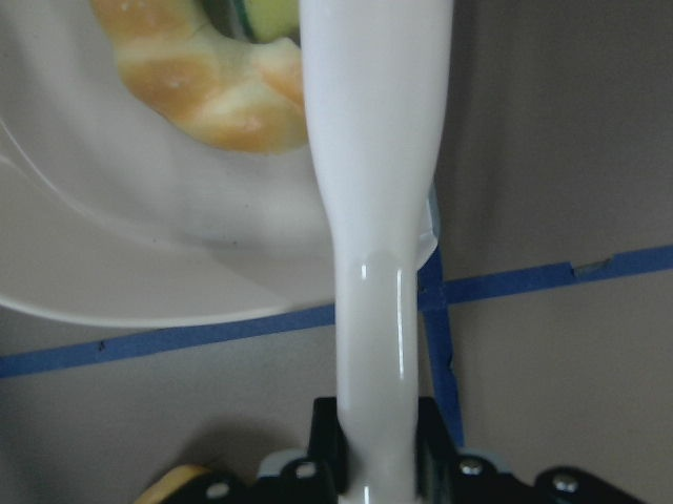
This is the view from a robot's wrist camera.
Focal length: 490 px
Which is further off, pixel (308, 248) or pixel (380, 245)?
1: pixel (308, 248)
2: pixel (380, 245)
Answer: 1: pixel (308, 248)
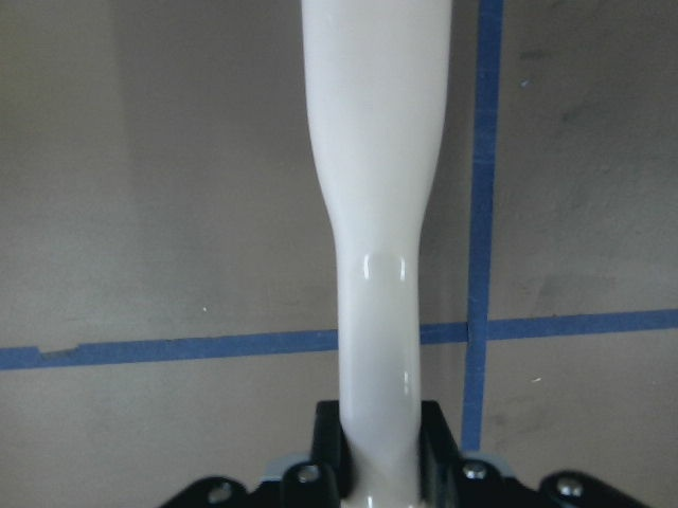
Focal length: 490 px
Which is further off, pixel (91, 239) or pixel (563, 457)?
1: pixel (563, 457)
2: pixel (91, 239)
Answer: 1: pixel (563, 457)
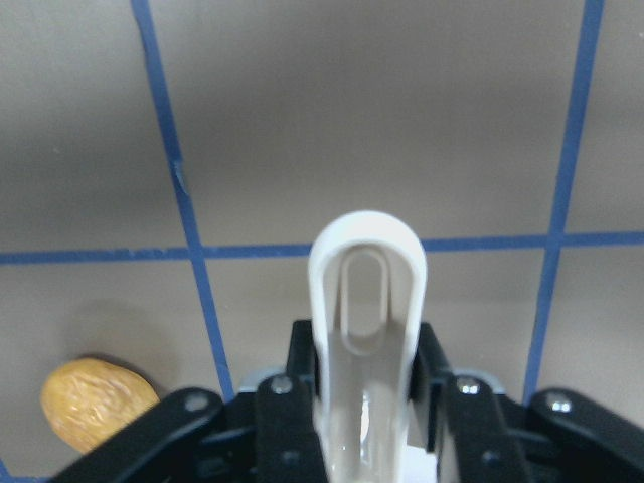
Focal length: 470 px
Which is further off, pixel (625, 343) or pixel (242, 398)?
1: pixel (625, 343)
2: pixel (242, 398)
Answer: 1: pixel (625, 343)
